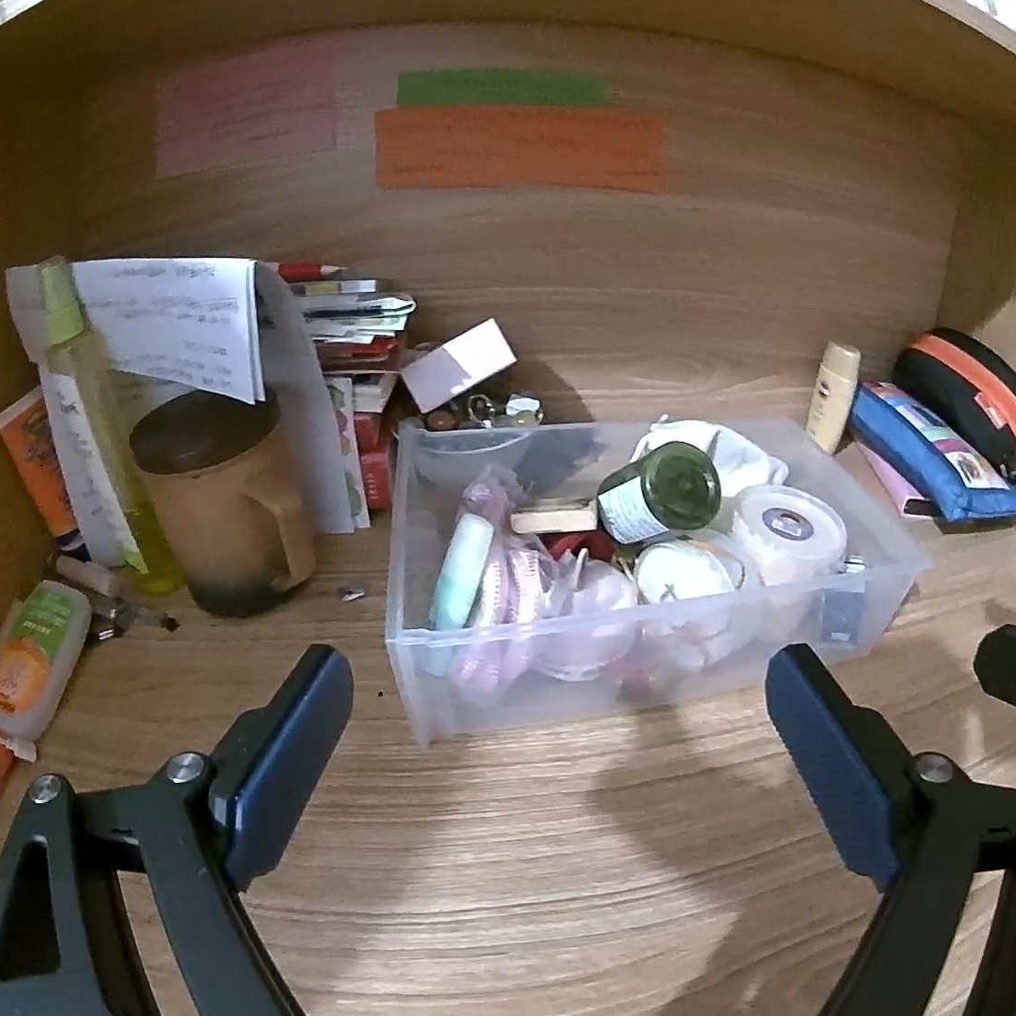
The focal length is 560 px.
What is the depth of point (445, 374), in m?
0.352
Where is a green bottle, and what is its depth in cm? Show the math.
Position in the image: (668, 490)
Opposite edges: (597, 505), (718, 478)
Apparent size = sqrt((718 - 597)^2 + (505 - 478)^2) = 124 px
Physical size: about 5.7 cm
Depth = focal length * physical size / apparent size = 560 * 5.7 / 124 = 25.7 cm
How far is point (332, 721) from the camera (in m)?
0.092
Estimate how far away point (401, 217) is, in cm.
35.4
